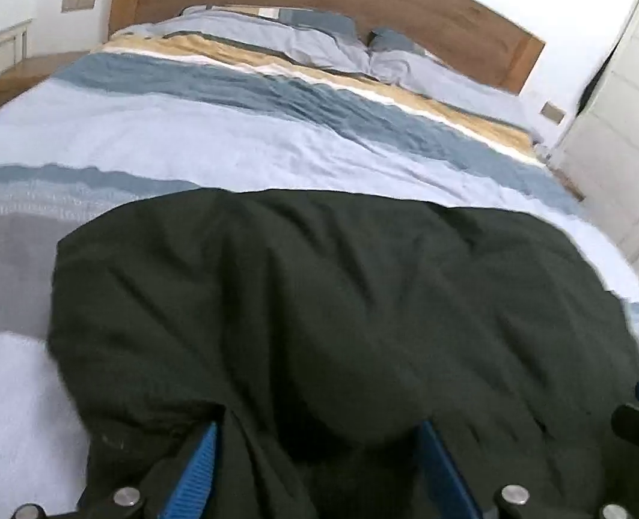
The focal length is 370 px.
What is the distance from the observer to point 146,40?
0.955 meters

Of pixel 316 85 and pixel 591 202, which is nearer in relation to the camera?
pixel 316 85

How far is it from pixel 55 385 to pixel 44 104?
59.0 cm

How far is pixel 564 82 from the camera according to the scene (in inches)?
59.04

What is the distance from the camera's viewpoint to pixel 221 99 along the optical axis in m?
0.709

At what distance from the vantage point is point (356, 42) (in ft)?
3.887

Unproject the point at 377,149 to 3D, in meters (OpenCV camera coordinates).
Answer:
(0.116, -0.224, 0.723)

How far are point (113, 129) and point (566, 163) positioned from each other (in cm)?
208.6

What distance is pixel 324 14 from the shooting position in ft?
4.080

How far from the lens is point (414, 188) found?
2.104 ft

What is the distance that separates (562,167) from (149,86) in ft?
6.544

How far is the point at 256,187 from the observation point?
486 millimetres

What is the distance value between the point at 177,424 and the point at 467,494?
0.295 ft

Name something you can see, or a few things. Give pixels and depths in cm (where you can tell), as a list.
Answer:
- striped bed [146, 149]: 48.2 cm
- large black garment [327, 306]
- wooden bedside table [26, 77]

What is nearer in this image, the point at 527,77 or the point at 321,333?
the point at 321,333

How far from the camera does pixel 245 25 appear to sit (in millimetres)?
1076

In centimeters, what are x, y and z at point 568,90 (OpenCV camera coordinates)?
(132.4, -99.3, 153.1)

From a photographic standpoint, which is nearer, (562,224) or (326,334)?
(326,334)
